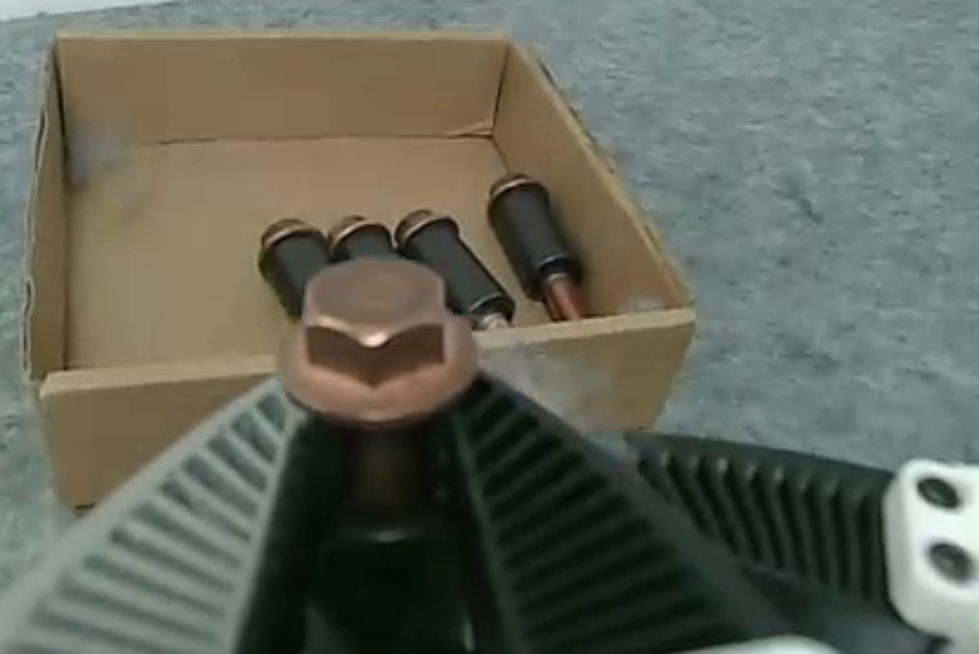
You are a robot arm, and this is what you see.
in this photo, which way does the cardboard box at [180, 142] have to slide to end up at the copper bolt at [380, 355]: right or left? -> right
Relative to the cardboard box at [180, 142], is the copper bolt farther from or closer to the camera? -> closer
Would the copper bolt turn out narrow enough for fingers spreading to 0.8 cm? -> No
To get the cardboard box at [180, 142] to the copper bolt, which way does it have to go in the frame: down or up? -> down
